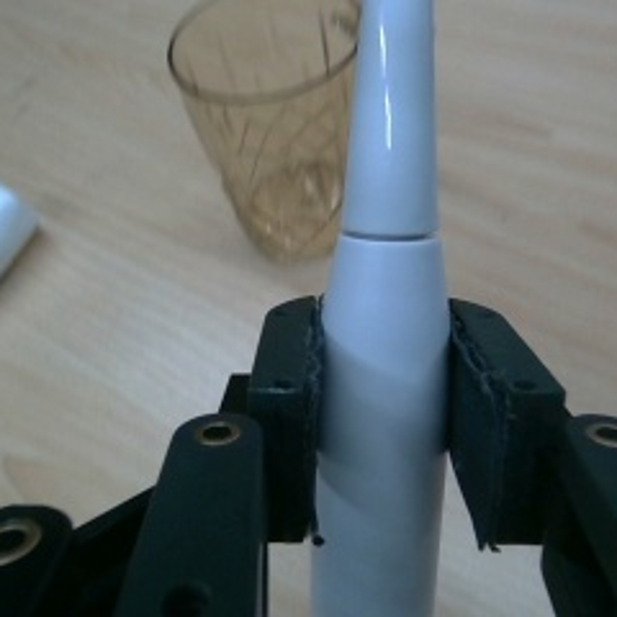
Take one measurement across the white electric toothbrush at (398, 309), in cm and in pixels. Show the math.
Actual size ≈ 2.0 cm
Opposite edges: (322, 306), (445, 311)
Size in the image = √((445 − 322)² + (311 − 306)²) = 123 px
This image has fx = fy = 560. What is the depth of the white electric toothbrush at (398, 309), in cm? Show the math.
Distance = focal length × actual size ÷ size in the image = 560 × 2.0 ÷ 123 = 9.1 cm
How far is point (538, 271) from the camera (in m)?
0.26
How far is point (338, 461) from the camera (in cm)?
9.4
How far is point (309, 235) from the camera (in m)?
0.26
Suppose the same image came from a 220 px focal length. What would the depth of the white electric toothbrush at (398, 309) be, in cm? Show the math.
Distance = focal length × actual size ÷ size in the image = 220 × 2.0 ÷ 123 = 3.6 cm
